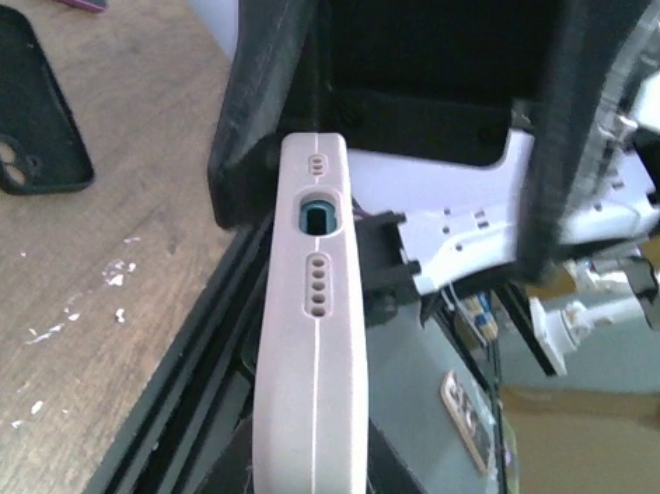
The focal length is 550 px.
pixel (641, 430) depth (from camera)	118.8in
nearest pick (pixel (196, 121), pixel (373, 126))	pixel (373, 126)
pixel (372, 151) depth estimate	6.6in
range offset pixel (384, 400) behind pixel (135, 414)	11.6in
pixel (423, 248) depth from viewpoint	17.9in
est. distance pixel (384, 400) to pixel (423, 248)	10.9in
